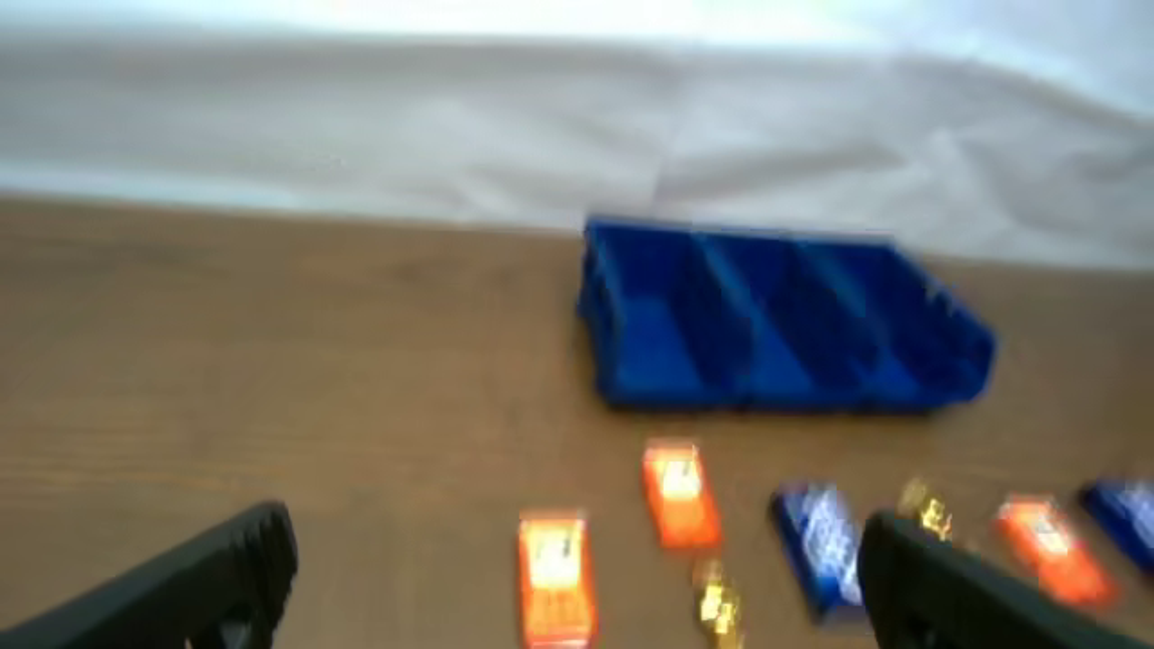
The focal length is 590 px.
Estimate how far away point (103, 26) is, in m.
0.48
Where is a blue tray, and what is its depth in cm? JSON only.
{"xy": [743, 318], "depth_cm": 41.0}
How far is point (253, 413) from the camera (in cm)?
38.2
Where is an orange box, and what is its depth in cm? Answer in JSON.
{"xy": [678, 493], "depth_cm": 36.6}
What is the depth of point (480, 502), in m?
0.35
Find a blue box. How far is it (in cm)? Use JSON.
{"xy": [812, 520], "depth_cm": 35.0}
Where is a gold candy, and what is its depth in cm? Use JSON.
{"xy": [718, 603], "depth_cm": 32.0}
